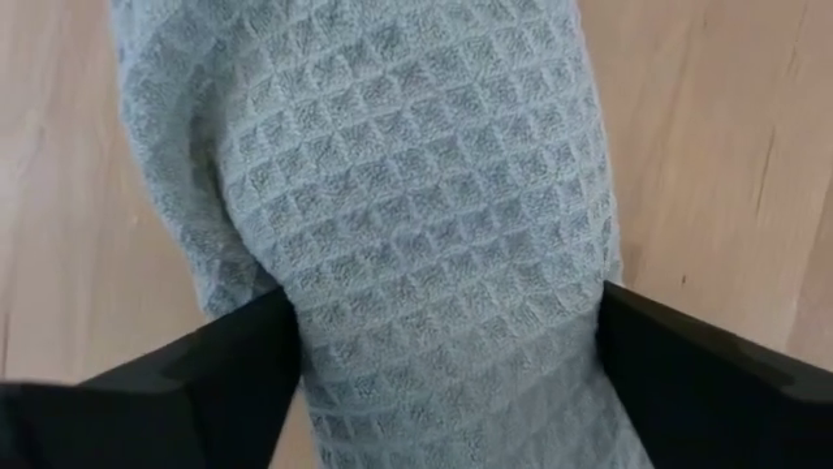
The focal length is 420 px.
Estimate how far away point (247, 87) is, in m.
0.088
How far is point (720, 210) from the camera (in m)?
0.111
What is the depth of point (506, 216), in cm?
9.0
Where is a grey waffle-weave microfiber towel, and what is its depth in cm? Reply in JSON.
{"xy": [366, 134], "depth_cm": 8.5}
